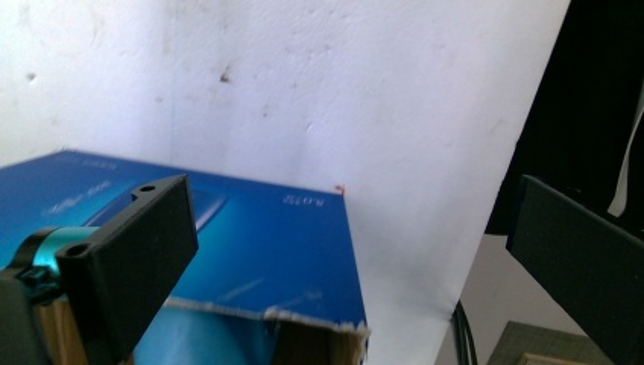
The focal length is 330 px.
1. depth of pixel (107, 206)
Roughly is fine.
Maybe 8 in.
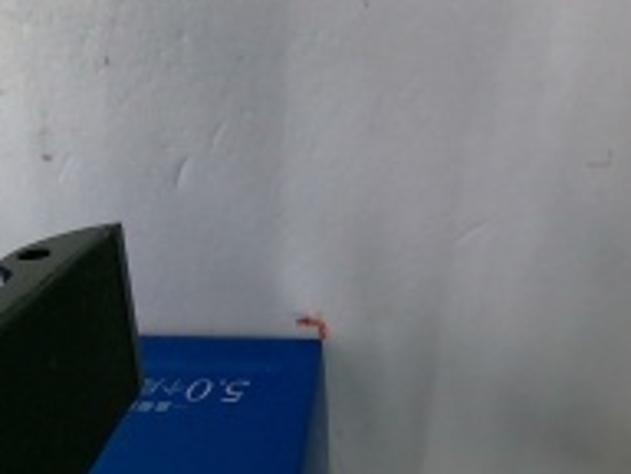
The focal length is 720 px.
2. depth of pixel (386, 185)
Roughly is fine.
Maybe 8 in.
